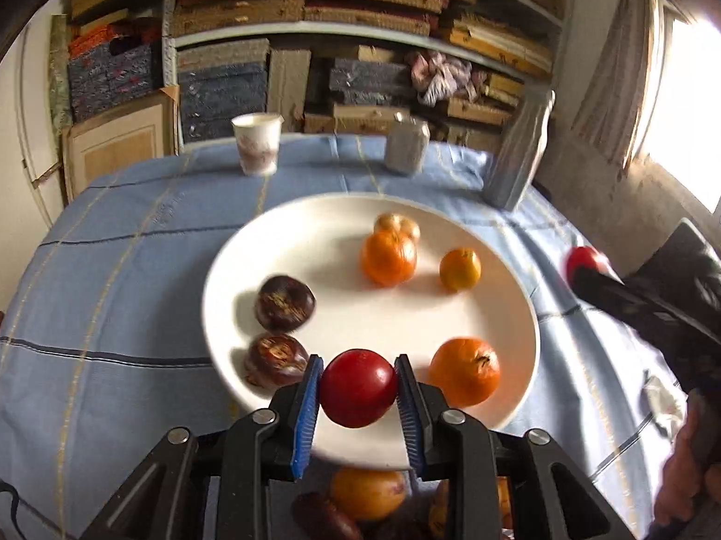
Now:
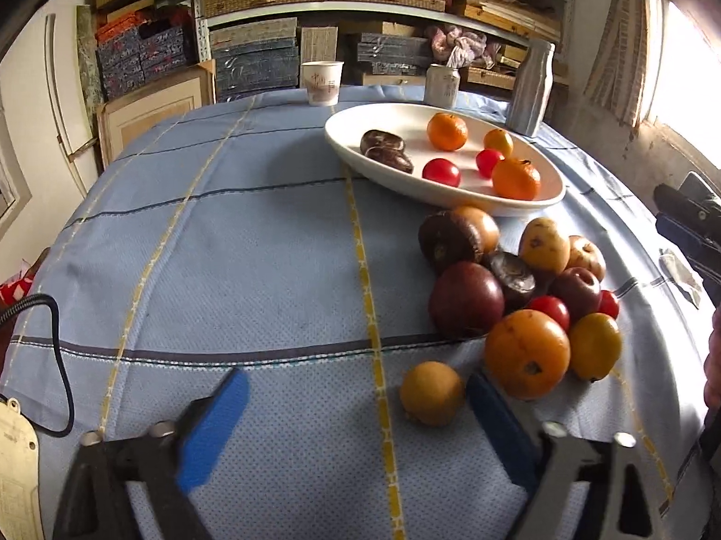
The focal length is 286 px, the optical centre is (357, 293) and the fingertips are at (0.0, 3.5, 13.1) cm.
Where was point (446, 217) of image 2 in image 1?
[316, 509]
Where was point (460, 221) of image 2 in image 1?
[331, 518]
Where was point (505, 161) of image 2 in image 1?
[453, 355]
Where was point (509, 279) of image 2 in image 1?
out of view
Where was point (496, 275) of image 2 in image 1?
out of view
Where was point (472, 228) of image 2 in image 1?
[344, 526]
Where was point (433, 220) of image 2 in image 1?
[305, 507]
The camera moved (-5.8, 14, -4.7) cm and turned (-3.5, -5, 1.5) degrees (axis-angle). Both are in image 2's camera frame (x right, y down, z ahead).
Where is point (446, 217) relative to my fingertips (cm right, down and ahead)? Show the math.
Same point in image 1: (316, 509)
Lens distortion: too large to triangulate
Depth ~ 15.3 cm
Right of the camera ~ 5.0 cm
Down from the camera ~ -4.3 cm
From the fingertips = (right, down, depth) - fingertips = (5.0, -4.3, 15.3) - (0.0, 3.5, 13.1) = (5.0, -7.8, 2.2) cm
If I closed now, would that point be between the fingertips? no
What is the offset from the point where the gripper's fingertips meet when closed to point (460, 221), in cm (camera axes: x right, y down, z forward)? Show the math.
Same point in image 1: (331, 518)
Lens distortion: too large to triangulate
Depth ~ 15.0 cm
Right of the camera ~ 5.8 cm
Down from the camera ~ -4.0 cm
From the fingertips = (right, down, depth) - fingertips = (5.8, -4.0, 15.0) - (0.0, 3.5, 13.1) = (5.8, -7.5, 1.9) cm
If I closed now, would that point be between the fingertips? no
